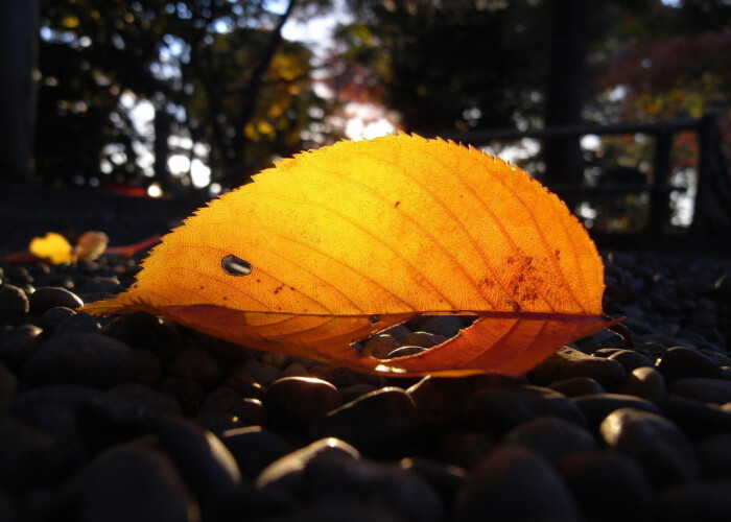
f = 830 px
Euclidean the small yellow leaf @ (380, 260)–the spot at pixel (419, 252) (inches) ... 0.3
lens-to-small yellow leaf @ (380, 260) distance (inches) ... 5.7
viewer distance to the smooth round stone @ (519, 407) (inches) ... 4.9
distance from camera to the spot at pixel (419, 252) (inches) ... 5.7
the spot at pixel (594, 404) camera distance (inches) ... 4.9
depth reading for the spot at pixel (363, 431) (inches) ... 4.9
